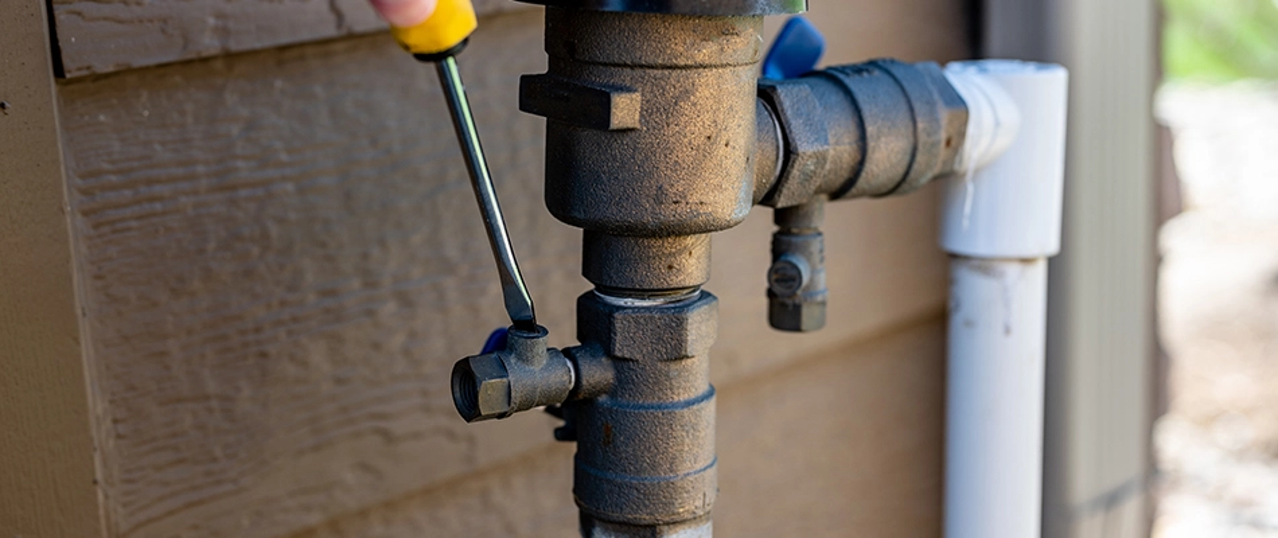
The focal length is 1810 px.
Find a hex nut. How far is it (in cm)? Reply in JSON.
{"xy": [651, 328], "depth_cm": 57.6}
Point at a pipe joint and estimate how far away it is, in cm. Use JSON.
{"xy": [864, 129], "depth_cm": 63.4}
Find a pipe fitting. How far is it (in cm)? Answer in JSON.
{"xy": [649, 416], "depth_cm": 57.7}
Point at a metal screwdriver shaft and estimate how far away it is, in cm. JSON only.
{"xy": [486, 198], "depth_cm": 55.3}
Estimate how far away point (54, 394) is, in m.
0.601
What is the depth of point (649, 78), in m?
0.549
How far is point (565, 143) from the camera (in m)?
0.567
